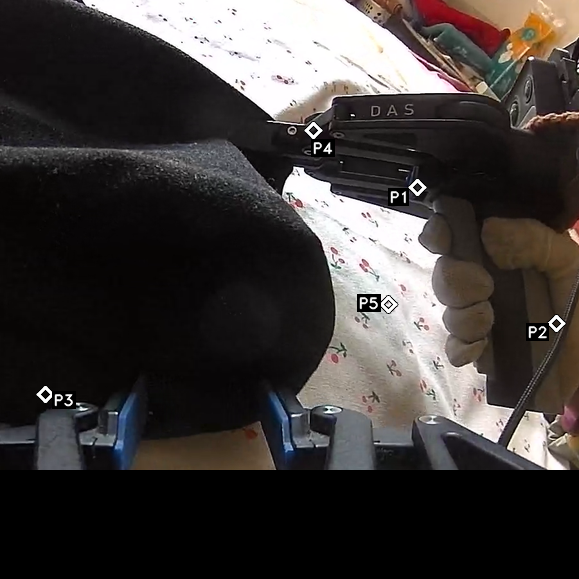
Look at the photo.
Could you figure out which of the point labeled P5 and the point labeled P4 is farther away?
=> It would be the point labeled P5.
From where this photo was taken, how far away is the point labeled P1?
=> Roughly 23.3 cm.
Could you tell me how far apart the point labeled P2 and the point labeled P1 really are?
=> Somewhere around 9.7 cm.
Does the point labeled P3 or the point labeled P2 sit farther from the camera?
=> The point labeled P2 sits farther back.
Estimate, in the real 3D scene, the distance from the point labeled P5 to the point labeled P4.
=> Roughly 12.6 cm in a straight line.
